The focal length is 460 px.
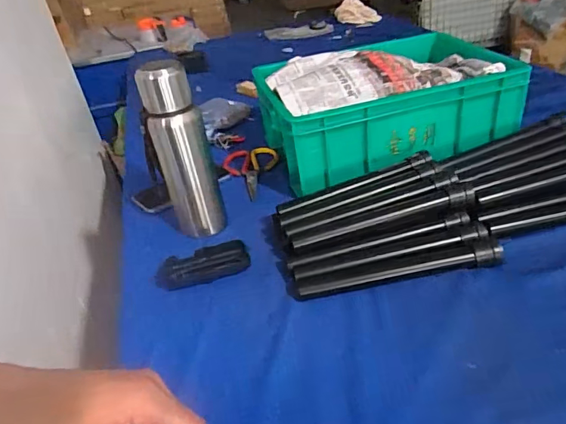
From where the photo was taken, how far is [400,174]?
25.52 inches

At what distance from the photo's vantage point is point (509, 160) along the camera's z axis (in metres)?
0.649

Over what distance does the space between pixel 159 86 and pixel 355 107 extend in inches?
10.53

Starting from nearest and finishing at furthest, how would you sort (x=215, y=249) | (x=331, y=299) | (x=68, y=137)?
(x=331, y=299), (x=215, y=249), (x=68, y=137)

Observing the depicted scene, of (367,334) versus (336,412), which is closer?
(336,412)

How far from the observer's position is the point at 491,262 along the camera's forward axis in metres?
0.533

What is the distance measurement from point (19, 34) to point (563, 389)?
1.769 m

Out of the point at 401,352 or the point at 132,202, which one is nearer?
the point at 401,352

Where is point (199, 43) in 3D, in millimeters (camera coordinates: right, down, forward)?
(-292, -597, 1647)

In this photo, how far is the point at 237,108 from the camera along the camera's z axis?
3.443 ft

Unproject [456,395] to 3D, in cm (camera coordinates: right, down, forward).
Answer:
(16.1, 17.0, 41.2)

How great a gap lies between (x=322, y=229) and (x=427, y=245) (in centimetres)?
13.5

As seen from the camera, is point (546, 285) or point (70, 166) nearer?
point (546, 285)

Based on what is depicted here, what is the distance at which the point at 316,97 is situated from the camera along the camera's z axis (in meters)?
0.716

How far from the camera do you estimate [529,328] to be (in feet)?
1.491

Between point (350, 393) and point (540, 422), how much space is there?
0.542ft

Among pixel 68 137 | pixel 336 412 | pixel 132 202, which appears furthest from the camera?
pixel 68 137

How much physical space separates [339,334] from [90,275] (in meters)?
0.931

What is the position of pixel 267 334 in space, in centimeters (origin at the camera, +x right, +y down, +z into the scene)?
(-1.7, 13.5, 50.5)

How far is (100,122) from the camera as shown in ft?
5.900

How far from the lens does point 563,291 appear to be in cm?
49.1

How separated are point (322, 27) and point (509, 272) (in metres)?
1.326

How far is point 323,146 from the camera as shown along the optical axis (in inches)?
26.98
